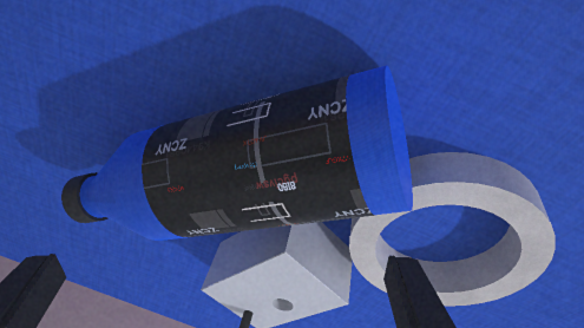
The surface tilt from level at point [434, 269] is 90°.
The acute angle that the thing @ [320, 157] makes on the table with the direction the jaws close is 22°.
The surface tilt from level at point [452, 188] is 2°.
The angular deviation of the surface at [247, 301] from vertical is 90°.
